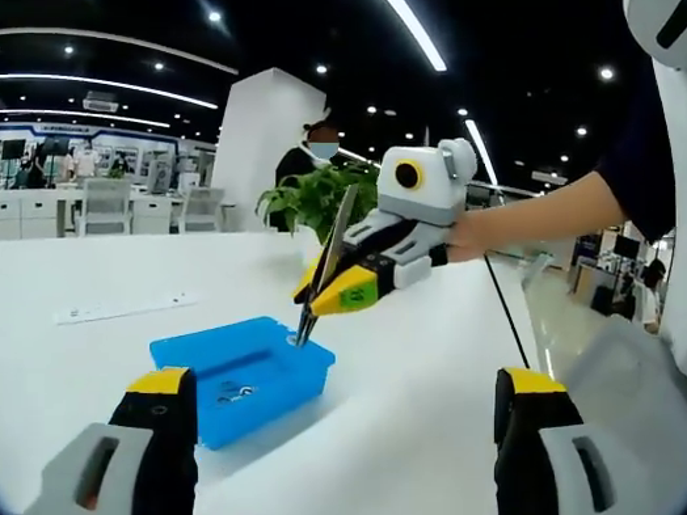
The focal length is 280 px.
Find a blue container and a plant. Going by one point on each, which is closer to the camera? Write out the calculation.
Blue container: at (255, 378), depth ≈ 28.5 cm
Plant: at (307, 201), depth ≈ 73.0 cm
Depths: 28.5 < 73.0
Closer to the camera: blue container
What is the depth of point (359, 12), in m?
1.997
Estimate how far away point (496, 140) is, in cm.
421.5
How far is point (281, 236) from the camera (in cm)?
131.7
